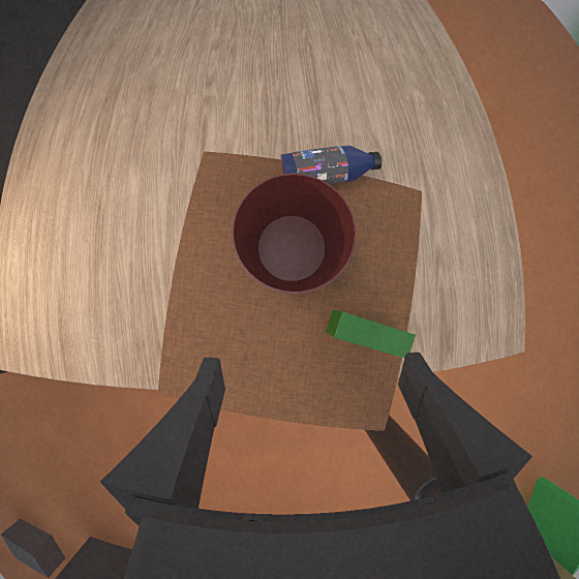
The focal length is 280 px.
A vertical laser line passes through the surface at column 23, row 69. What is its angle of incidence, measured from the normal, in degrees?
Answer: 90
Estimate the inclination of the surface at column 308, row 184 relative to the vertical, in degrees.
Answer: 5
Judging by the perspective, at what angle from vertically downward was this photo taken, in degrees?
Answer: 3
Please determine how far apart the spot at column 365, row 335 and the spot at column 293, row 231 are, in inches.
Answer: 7.5
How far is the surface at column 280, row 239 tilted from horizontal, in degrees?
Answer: 0
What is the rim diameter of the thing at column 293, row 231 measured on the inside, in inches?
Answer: 5.6
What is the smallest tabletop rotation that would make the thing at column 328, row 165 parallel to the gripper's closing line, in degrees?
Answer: 11
